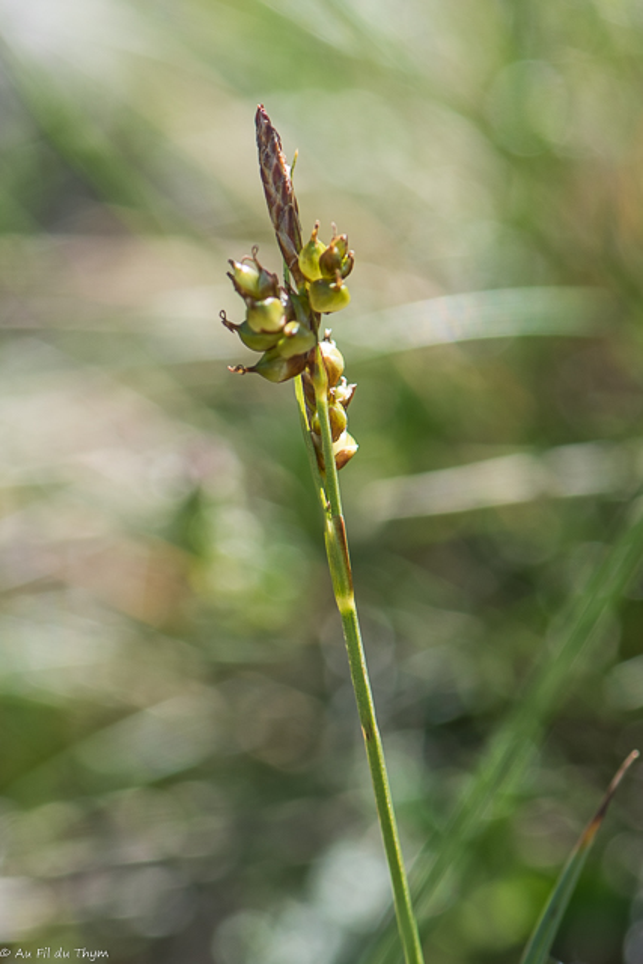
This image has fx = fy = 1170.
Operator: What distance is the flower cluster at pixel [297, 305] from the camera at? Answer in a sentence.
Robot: I'd estimate 8.4cm.
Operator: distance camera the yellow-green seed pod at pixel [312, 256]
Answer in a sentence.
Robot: That's 8.3cm.
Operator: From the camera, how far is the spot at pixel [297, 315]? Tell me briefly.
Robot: 8.4cm, roughly.
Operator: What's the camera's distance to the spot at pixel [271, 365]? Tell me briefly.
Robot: 8.2cm from the camera.
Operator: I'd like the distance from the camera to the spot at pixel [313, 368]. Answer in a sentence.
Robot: Its depth is about 8.4cm.
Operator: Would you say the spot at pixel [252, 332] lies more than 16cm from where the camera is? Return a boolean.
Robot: false
